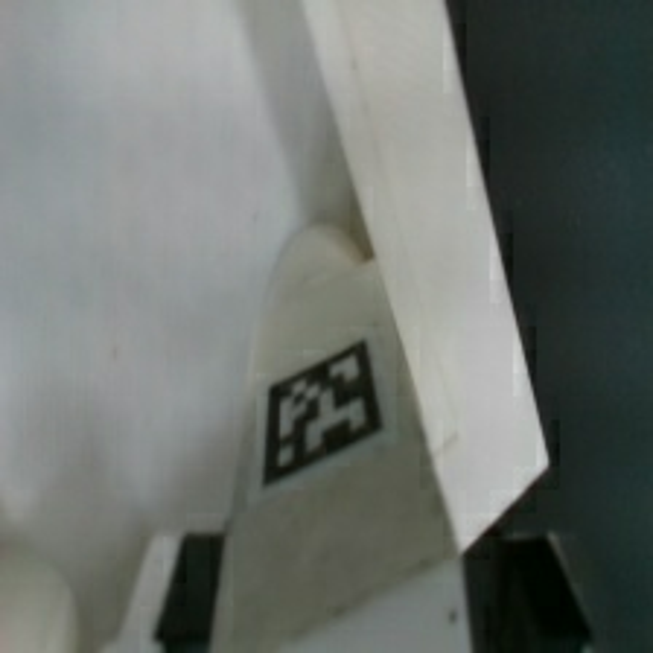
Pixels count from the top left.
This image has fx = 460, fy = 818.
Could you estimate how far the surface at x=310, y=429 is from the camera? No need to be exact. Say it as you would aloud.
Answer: Eight centimetres.
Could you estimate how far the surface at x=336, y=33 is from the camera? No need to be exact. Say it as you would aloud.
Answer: Ten centimetres.
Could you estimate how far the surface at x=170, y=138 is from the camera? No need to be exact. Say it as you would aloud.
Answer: Thirteen centimetres.
